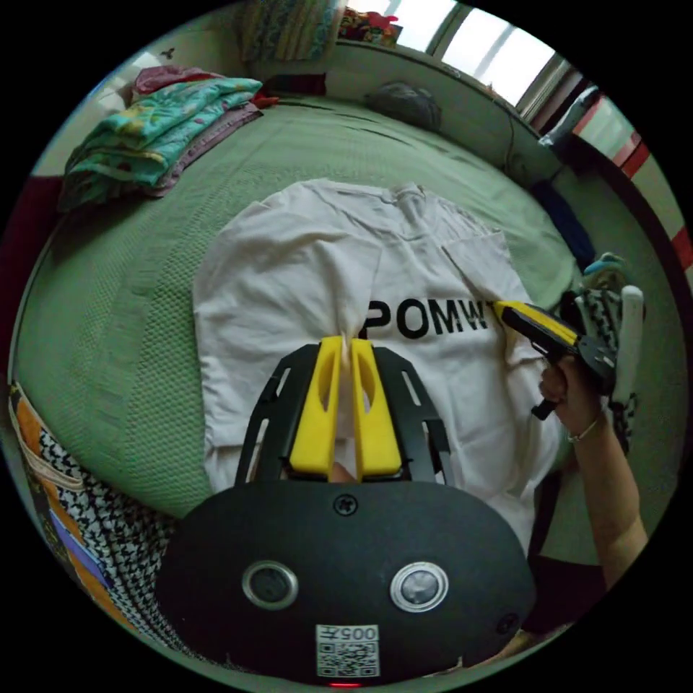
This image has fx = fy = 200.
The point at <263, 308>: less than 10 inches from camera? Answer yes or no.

Yes.

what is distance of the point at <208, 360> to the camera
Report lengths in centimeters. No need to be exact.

~16 centimeters.

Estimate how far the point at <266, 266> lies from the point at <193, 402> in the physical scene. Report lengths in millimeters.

~146 millimeters.

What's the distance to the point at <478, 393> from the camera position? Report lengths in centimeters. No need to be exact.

~22 centimeters.

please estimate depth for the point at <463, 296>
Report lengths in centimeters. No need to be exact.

~24 centimeters.

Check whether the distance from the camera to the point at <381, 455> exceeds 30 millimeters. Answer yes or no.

Yes.

